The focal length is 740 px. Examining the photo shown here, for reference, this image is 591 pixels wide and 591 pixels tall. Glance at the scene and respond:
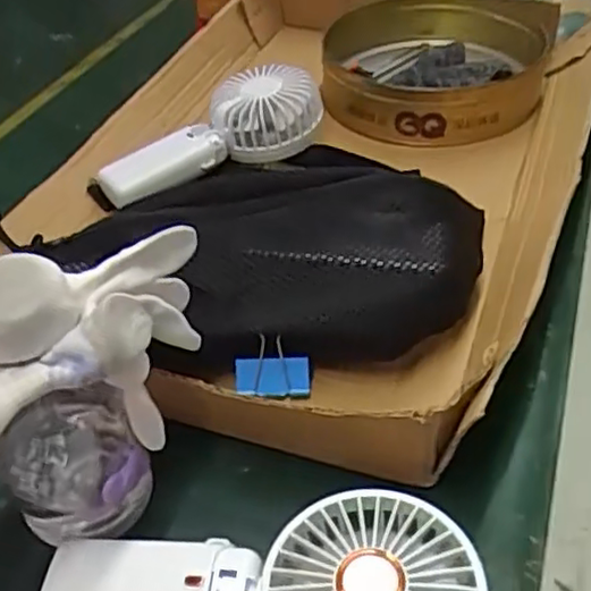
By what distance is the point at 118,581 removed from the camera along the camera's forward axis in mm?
317

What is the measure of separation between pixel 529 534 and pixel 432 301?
131 mm

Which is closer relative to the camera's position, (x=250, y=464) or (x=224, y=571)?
(x=224, y=571)

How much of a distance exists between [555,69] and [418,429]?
1.436ft

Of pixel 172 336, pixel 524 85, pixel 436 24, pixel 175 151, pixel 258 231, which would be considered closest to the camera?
pixel 172 336

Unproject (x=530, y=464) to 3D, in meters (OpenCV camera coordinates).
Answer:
(0.119, 0.086, 0.377)

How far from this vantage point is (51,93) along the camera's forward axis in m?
1.984

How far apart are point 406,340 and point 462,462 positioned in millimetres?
72

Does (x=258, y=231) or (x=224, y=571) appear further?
(x=258, y=231)

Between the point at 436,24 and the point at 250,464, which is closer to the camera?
the point at 250,464

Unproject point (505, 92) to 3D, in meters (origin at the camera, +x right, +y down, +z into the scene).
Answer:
(0.165, -0.160, 0.586)

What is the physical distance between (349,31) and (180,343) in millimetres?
477

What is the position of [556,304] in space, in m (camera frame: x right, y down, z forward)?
(0.156, 0.005, 0.445)

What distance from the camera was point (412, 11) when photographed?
0.708m

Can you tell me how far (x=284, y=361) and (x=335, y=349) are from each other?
2.9cm

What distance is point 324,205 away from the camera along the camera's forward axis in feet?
1.472

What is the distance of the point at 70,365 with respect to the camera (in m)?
0.275

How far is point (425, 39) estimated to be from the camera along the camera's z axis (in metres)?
0.733

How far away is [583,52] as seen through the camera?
26.00 inches

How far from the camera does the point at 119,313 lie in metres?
0.290

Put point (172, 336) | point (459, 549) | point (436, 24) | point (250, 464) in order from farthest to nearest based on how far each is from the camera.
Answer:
point (436, 24), point (250, 464), point (172, 336), point (459, 549)

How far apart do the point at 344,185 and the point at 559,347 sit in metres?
0.160

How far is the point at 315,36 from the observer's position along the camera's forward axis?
2.432ft
